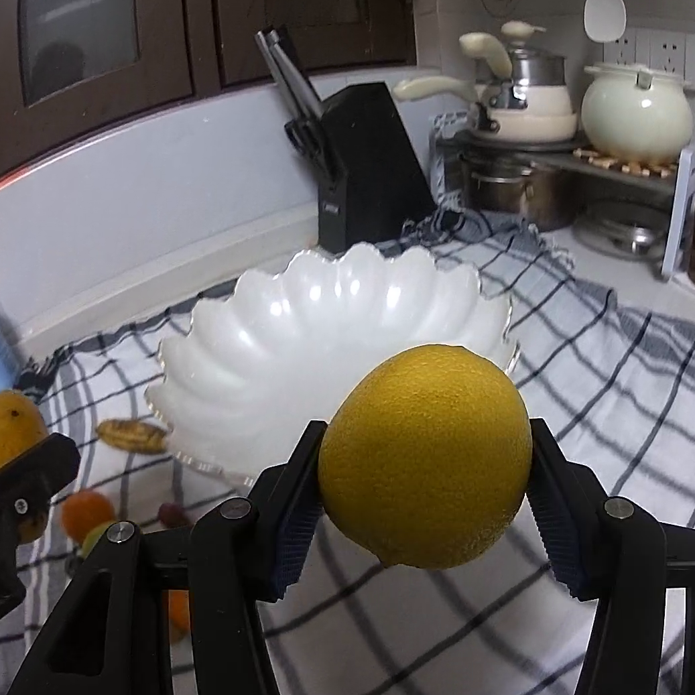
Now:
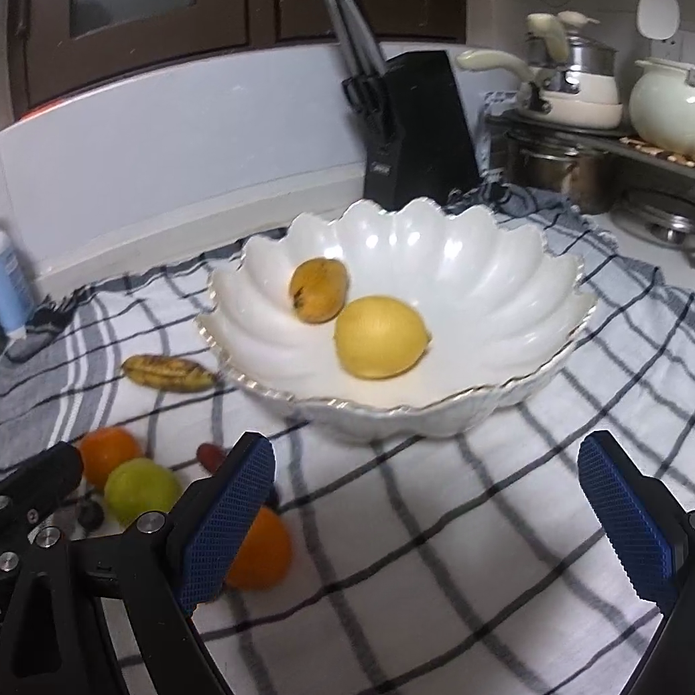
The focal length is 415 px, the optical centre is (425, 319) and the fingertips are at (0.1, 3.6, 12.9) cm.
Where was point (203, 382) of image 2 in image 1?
[163, 445]
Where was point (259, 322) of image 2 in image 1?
[209, 385]
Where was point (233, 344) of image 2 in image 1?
[180, 413]
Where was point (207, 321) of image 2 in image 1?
[155, 394]
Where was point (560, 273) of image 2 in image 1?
[493, 316]
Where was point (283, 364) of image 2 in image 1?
[233, 426]
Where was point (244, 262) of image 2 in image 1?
[193, 326]
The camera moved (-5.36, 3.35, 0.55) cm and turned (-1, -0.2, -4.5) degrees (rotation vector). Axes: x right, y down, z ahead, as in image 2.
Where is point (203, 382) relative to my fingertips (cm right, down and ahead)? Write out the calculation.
Match in image 1: (163, 445)
Lens distortion: too large to triangulate
Estimated depth ≈ 26.7 cm
Right of the camera ≈ -16.1 cm
Down from the camera ≈ 4.6 cm
From the fingertips = (right, down, depth) - fingertips = (-16.1, 4.6, 26.7) - (0.1, 3.6, 12.9) = (-16.2, 1.0, 13.8) cm
Is that point where the fingertips would close? no
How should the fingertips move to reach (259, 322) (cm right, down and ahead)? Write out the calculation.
Match in image 1: (209, 385)
Lens distortion: too large to triangulate
Estimated depth ≈ 31.4 cm
Right of the camera ≈ -13.3 cm
Down from the camera ≈ 0.3 cm
From the fingertips = (right, down, depth) - fingertips = (-13.3, 0.3, 31.4) - (0.1, 3.6, 12.9) = (-13.4, -3.3, 18.5) cm
Is that point where the fingertips would close? no
